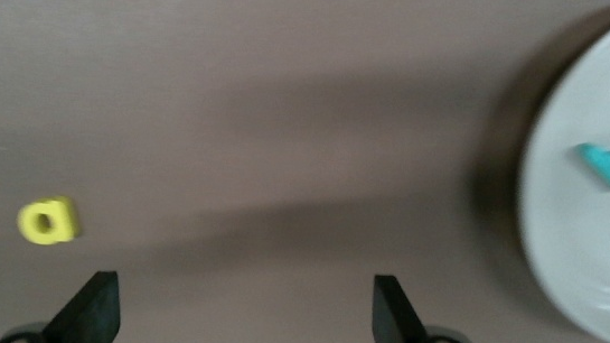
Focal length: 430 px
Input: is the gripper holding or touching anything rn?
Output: No, the jaws are open with nothing between them.
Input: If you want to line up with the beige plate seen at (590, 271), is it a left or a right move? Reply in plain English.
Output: Right.
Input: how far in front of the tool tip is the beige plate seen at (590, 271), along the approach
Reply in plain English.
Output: Looks like 7.5cm.
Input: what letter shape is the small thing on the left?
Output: a lowercase "a"
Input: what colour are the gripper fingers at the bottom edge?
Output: The gripper fingers are black.
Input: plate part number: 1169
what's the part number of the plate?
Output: 1169
